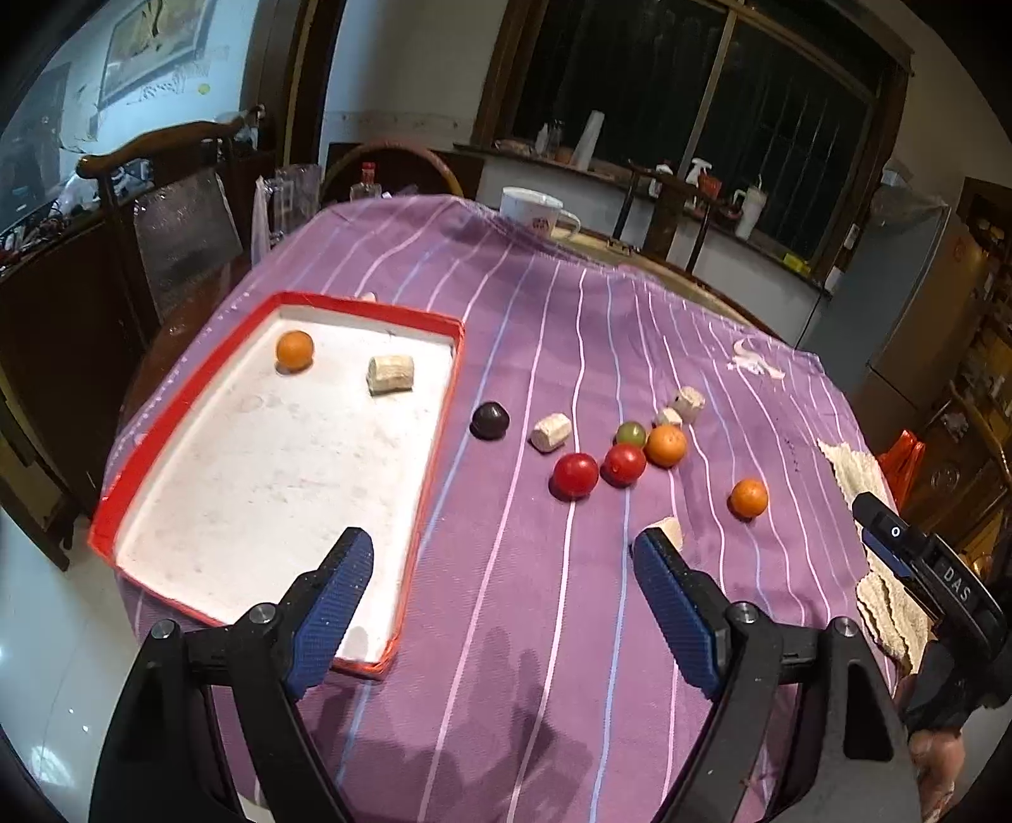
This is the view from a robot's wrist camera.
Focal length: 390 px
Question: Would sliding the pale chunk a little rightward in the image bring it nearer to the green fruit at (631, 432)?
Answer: yes

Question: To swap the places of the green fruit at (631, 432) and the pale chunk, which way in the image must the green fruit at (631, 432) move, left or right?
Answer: left

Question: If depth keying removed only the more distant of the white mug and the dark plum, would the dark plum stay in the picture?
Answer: yes

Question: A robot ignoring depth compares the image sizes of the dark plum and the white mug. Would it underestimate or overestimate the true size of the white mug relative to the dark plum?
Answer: underestimate

